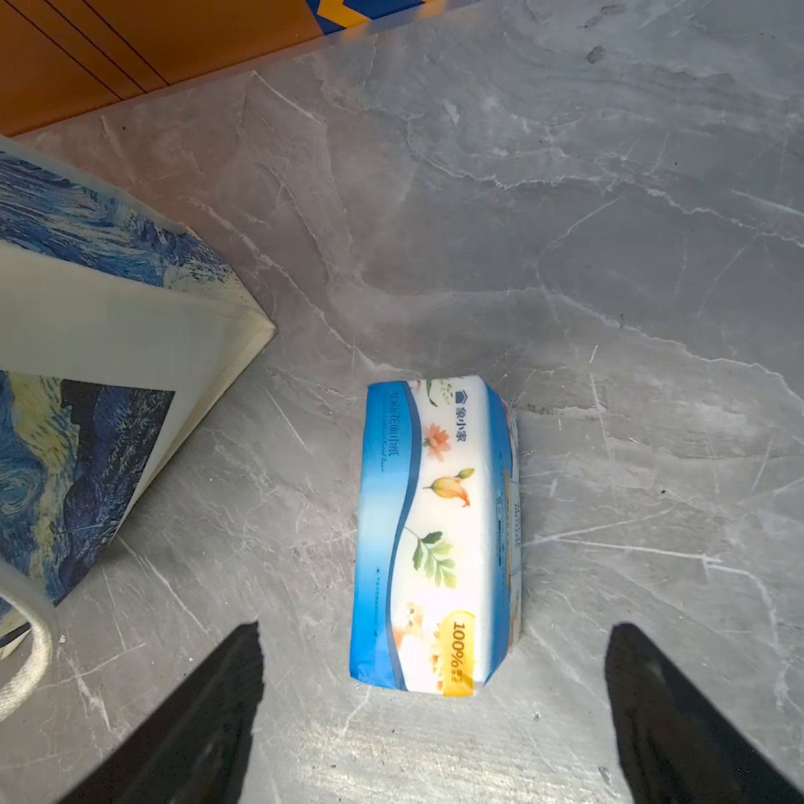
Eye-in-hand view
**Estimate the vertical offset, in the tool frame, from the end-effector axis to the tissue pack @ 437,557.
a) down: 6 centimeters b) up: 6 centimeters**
a

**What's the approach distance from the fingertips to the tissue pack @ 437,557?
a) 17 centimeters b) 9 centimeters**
b

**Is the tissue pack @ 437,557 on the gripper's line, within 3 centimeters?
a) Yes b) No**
b

